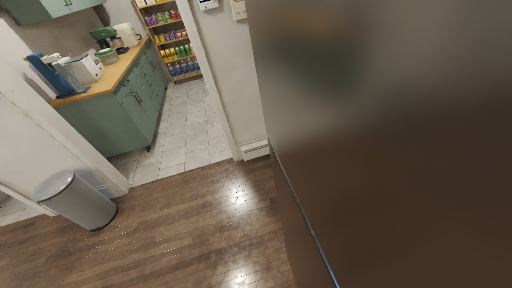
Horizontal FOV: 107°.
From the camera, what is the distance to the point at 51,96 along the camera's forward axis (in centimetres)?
195.9

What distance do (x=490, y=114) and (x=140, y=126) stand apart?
2.721 m

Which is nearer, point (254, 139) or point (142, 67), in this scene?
point (254, 139)

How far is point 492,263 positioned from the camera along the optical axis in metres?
0.072

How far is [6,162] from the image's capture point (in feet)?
5.106

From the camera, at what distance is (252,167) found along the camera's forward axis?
2061 millimetres

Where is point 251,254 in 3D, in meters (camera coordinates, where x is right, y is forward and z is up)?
(-0.034, 1.448, -0.832)

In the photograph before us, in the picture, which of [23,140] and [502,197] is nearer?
[502,197]

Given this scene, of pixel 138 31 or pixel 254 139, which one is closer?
pixel 254 139

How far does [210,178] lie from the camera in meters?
2.046

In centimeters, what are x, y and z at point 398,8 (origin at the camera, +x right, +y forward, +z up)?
(5.8, 7.8, 5.5)

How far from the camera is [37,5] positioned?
1.775 m

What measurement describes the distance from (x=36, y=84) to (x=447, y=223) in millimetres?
2866

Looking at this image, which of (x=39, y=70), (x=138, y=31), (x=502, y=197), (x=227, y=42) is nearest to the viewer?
(x=502, y=197)

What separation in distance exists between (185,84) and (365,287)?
430.4cm

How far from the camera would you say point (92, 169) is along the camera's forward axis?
177.5 centimetres

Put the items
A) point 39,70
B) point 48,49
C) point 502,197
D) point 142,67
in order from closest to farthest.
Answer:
point 502,197 → point 39,70 → point 48,49 → point 142,67

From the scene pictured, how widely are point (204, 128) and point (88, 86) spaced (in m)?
1.325

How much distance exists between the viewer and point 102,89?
6.391 feet

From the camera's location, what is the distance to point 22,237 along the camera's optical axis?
189.6 cm

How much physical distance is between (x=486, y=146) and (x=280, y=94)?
0.242 m

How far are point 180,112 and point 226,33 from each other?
6.901 feet

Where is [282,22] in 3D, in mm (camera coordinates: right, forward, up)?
(28, 201, 127)
